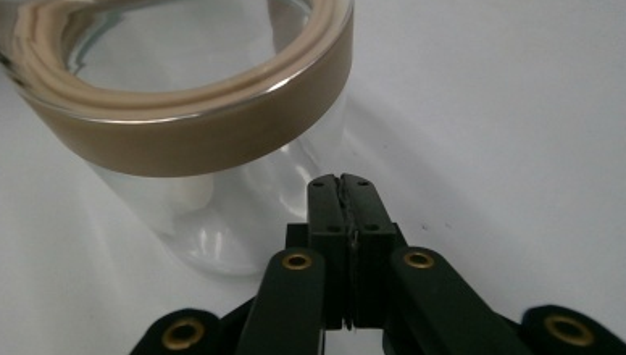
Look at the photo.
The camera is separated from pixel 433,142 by 0.171 m.
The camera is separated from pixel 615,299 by 0.129 m.
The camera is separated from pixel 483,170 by 0.162 m.
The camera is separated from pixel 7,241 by 0.146 m.
